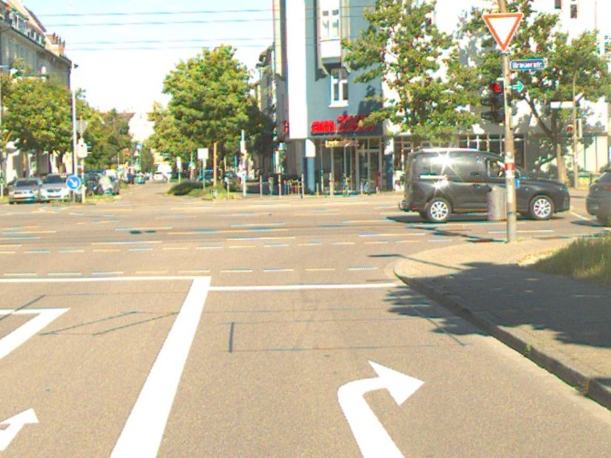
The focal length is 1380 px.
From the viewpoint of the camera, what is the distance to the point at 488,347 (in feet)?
40.4

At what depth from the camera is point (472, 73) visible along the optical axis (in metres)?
65.4

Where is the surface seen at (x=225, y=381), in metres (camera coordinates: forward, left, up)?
(10.83, 0.61, -1.12)

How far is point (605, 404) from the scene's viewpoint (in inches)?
358

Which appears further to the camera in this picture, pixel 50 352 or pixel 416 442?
pixel 50 352

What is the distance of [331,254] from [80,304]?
9.16 meters

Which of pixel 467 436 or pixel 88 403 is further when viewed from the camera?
pixel 88 403

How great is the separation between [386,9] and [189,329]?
51961mm

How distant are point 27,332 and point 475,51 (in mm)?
64548

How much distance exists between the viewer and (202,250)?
91.9 feet

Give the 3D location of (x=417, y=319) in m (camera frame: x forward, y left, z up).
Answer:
(15.01, -1.22, -0.93)

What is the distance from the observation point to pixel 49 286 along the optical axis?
20689mm

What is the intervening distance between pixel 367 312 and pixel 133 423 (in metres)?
7.17

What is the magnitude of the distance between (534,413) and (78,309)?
928 cm

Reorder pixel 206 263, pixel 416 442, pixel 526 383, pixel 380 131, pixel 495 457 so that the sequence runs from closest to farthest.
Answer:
pixel 495 457, pixel 416 442, pixel 526 383, pixel 206 263, pixel 380 131

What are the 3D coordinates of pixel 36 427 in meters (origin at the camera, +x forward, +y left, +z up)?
(8.82, 1.65, -1.17)

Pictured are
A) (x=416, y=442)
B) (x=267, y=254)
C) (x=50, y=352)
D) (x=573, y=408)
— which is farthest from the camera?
(x=267, y=254)

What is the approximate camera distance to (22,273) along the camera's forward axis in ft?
77.3

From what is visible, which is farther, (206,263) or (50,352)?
(206,263)

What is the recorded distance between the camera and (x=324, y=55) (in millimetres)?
76154

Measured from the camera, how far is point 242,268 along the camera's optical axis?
77.2 feet

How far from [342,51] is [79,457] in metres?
68.4

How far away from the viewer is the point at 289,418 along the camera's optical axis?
899 cm
